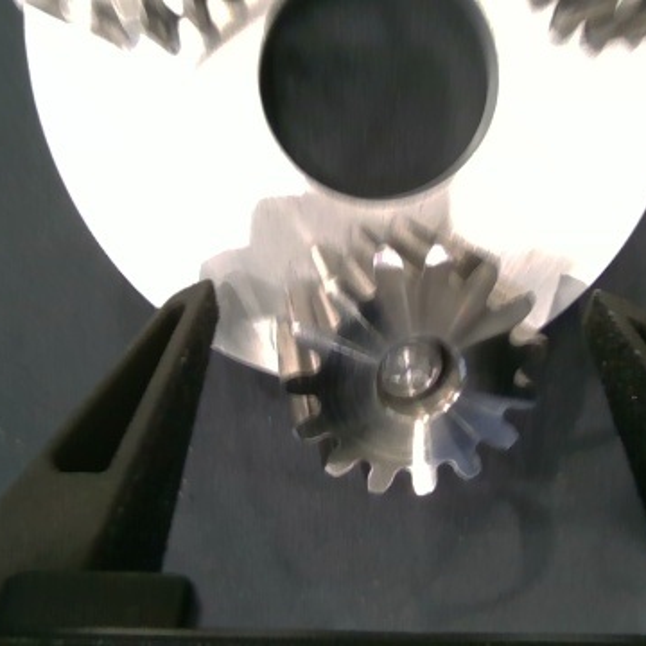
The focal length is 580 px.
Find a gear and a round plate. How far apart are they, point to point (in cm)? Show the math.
Gear: pixel (402, 357), depth ≈ 10.9 cm
Round plate: pixel (200, 205), depth ≈ 12.4 cm
Offset across the image ≈ 5.3 cm
Depth offset = 12.4 - 10.9 = 1.5 cm
Straight-line distance = √(offset across the image² + depth offset²) = √(5.3² + 1.5²) = 5.5 cm
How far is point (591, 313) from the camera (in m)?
0.126
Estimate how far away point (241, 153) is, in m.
0.123
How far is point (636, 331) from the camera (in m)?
0.111
